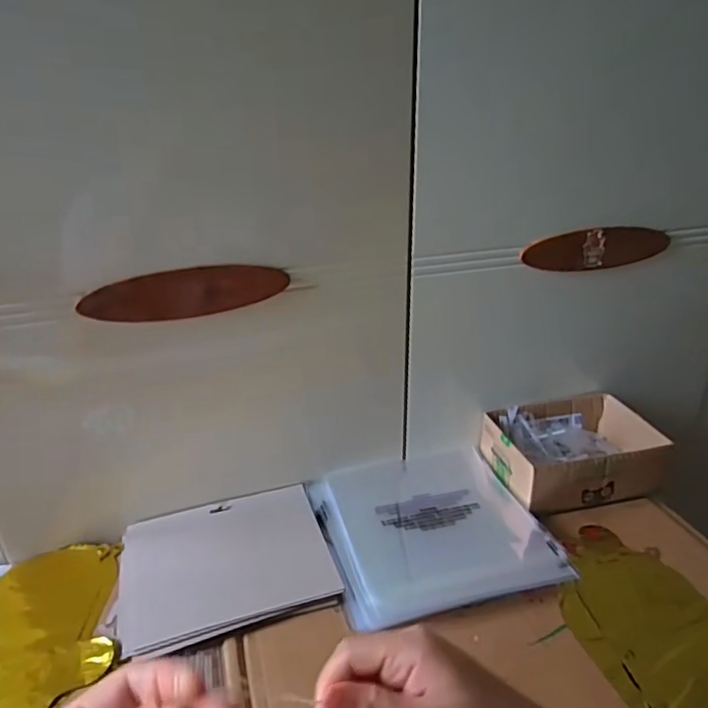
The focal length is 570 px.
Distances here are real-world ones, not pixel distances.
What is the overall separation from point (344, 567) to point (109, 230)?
45.6cm

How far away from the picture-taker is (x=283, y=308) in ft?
2.356

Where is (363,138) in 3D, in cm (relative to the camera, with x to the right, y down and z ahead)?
(1.2, -26.9, 70.9)

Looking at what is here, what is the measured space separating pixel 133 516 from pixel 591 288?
25.58 inches

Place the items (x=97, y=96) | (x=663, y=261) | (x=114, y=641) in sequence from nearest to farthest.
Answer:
1. (x=114, y=641)
2. (x=97, y=96)
3. (x=663, y=261)

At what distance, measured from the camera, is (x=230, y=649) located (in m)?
0.511

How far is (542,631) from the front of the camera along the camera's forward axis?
1.724ft

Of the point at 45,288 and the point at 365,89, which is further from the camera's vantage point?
the point at 365,89

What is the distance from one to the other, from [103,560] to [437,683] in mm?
459

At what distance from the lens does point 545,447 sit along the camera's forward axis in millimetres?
715

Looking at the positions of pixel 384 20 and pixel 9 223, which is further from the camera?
pixel 384 20

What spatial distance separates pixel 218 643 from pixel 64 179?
50.5cm

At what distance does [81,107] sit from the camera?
0.636 meters

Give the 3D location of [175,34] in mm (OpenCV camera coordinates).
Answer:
(-211, -377, 671)

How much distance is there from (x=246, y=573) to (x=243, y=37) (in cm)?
61.7

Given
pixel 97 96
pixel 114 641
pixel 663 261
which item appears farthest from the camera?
pixel 663 261

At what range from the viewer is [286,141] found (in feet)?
2.361

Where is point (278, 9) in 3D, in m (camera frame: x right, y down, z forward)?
(-0.091, -0.413, 0.682)

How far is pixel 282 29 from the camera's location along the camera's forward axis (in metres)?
0.690

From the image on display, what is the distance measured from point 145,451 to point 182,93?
42.9 centimetres

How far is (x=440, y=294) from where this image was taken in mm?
718

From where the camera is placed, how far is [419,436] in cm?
73.2

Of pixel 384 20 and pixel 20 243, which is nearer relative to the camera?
pixel 20 243
